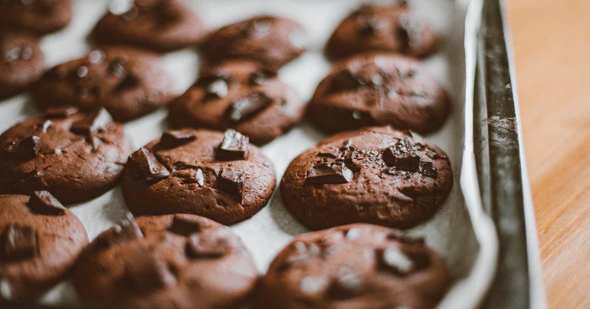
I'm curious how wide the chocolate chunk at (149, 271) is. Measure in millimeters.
14 mm

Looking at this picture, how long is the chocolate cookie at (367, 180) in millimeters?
75 mm

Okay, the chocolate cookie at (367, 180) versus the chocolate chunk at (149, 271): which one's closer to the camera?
the chocolate chunk

